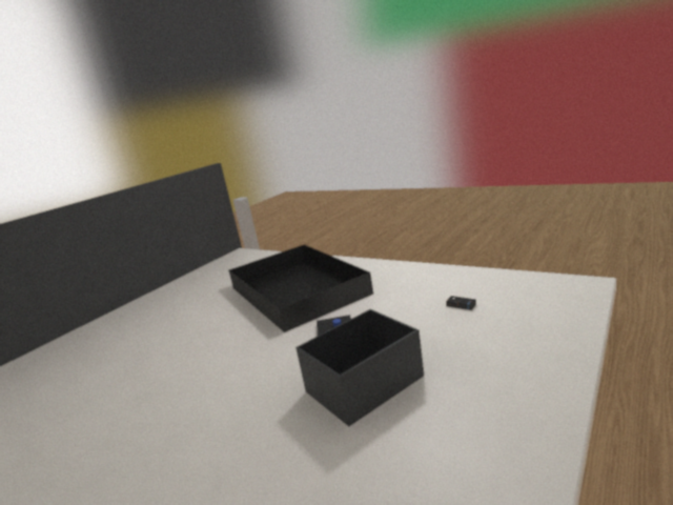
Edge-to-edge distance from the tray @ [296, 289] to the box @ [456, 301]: 6.6 inches
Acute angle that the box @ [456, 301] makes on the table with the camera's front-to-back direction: 49 degrees
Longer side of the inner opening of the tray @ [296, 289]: 12.2 inches
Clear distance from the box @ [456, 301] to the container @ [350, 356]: 7.3 inches
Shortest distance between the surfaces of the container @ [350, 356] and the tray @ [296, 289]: 7.1 inches
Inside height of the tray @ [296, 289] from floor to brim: 2.0 inches
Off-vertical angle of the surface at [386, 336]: 0 degrees
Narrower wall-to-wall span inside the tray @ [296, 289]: 8.4 inches
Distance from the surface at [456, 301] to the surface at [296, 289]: 15.1 inches
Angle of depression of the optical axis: 19 degrees
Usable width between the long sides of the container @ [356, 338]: 4.0 inches
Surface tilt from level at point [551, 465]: 0 degrees
